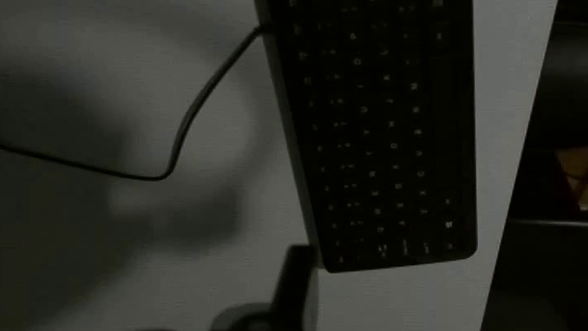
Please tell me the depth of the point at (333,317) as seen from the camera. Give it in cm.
59.9 cm
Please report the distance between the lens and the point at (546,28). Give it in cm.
42.1 cm
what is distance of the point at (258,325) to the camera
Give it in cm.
11.5 cm
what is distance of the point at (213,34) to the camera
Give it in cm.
45.7 cm
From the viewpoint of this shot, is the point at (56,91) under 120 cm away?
yes
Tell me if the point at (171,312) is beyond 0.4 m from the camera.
yes
